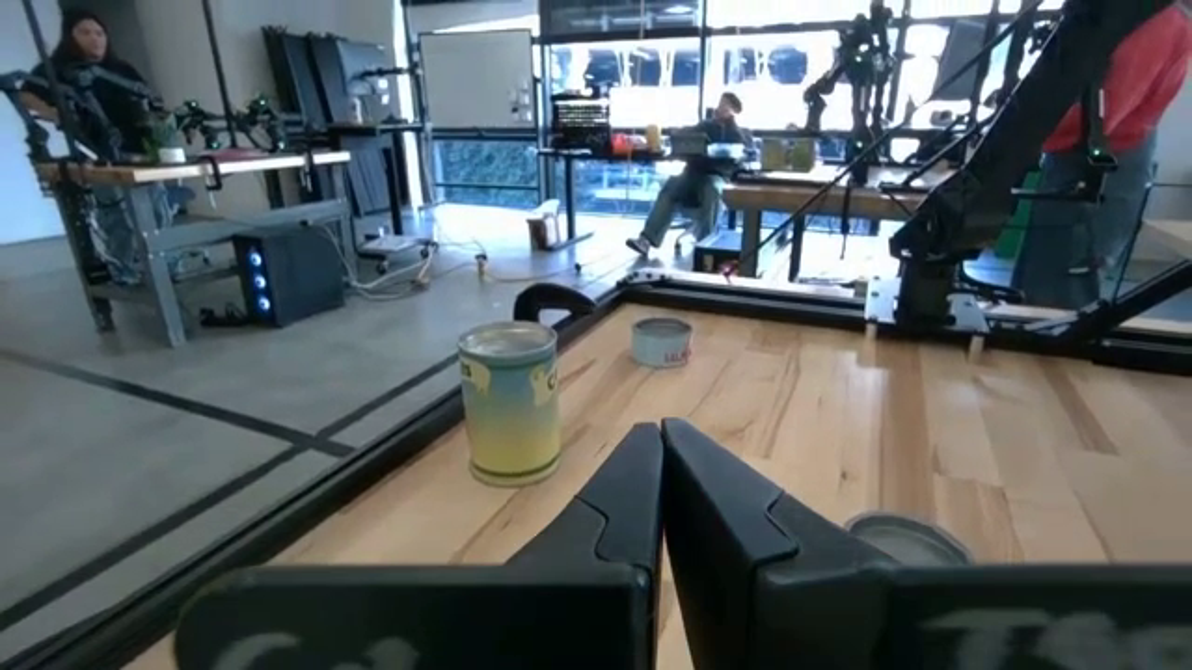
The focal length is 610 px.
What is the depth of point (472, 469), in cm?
43.5
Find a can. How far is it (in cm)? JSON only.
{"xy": [507, 350], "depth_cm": 39.7}
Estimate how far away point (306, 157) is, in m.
3.335
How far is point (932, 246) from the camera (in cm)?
65.1
